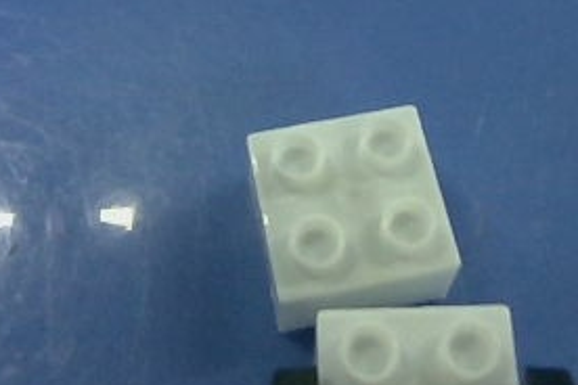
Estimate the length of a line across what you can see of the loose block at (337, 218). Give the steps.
Real size ≈ 3.2 cm
Edges: (266, 233), (442, 197)
Size in pixels = √((442 - 266)² + (233 - 197)²) = 180 px
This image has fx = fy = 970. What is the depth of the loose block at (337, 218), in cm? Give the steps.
Distance = focal length × real size / size in pixels = 970 × 3.2 / 180 = 17.2 cm
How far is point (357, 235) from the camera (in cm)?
17.0
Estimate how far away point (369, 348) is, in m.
0.157
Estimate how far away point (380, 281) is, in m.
0.167
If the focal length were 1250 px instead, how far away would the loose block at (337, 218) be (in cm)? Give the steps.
Distance = focal length × real size / size in pixels = 1250 × 3.2 / 180 = 22.2 cm
